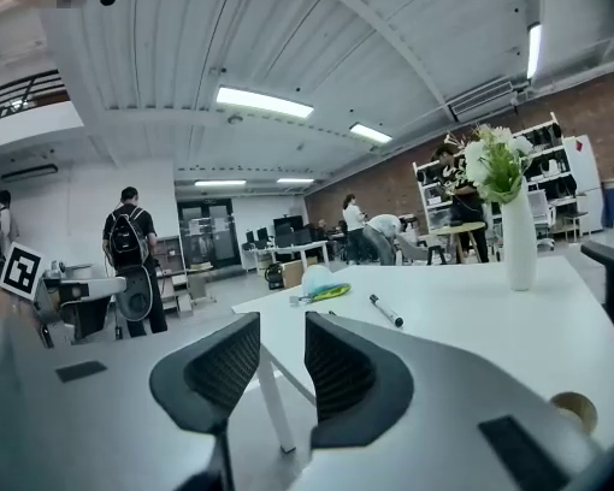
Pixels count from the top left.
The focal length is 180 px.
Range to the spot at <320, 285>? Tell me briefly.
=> 56cm or so.
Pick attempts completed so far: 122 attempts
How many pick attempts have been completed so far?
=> 122 attempts
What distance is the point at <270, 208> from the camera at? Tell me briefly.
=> It's about 476cm away.
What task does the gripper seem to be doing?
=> The open gripper is facing a white table with a few items on it, perhaps about to pick something up.
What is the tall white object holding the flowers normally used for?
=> Displaying flowers
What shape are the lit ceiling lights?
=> Long and rectangular
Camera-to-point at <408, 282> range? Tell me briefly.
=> 53cm from the camera.
